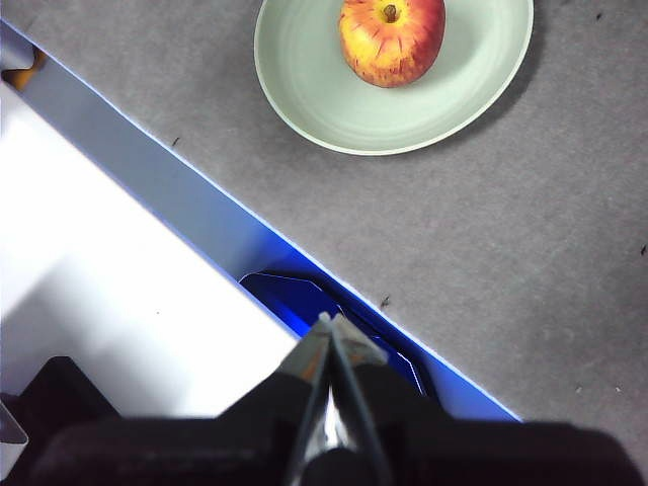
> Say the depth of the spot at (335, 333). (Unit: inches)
4.6 inches.
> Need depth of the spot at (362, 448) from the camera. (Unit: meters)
0.085 meters.
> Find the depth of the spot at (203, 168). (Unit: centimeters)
36.9 centimeters.
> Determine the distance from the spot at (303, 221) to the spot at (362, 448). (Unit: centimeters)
26.3 centimeters.
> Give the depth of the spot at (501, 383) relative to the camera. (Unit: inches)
11.3 inches.
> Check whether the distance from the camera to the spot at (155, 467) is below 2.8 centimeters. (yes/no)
No.
